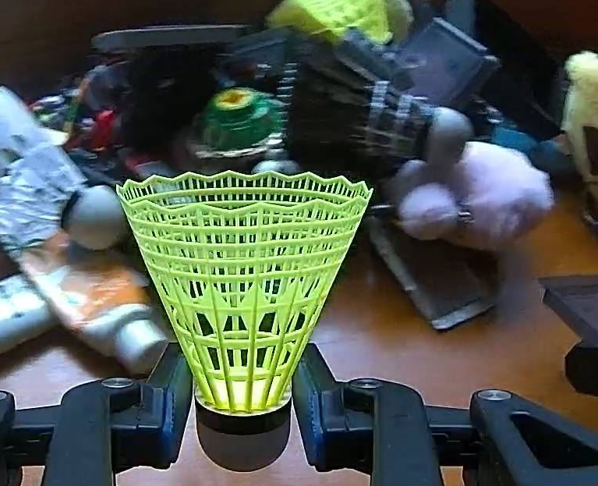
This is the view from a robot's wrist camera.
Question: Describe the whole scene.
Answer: A black two-jaw gripper is at the bottom of the view, with a bright yellow-green shuttlecock upright between its jaws. Behind it, a cluttered pile of items covers a brown wooden surface, including a green round object, a dark shuttlecock and something fluffy and pale pink. The background is somewhat blurry.

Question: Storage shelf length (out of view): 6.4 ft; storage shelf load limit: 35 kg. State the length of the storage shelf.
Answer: The storage shelf is 6.4 ft long.

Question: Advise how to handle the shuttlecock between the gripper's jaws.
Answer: Hold it by its firm rounded base and avoid squeezing the flexible mesh skirt.

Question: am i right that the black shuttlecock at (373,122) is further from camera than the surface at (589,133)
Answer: Nope.

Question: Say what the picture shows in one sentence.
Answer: The picture shows a yellow-green shuttlecock between the jaws of a black gripper, in front of a jumble of objects on a brown surface.

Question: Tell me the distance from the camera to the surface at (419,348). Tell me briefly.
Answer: About 24.0 cm from the camera.

